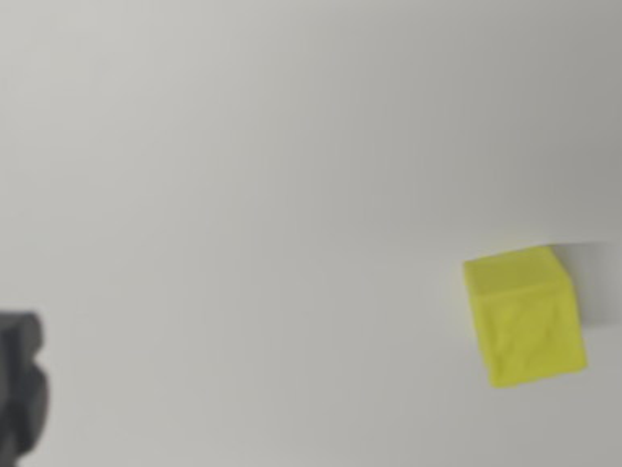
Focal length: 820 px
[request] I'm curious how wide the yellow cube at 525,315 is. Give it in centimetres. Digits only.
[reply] 5.7
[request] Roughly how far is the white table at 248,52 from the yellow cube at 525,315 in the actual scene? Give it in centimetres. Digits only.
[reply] 21.3
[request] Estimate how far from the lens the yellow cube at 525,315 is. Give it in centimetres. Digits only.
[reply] 45.0
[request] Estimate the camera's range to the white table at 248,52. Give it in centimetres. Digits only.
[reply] 46.8
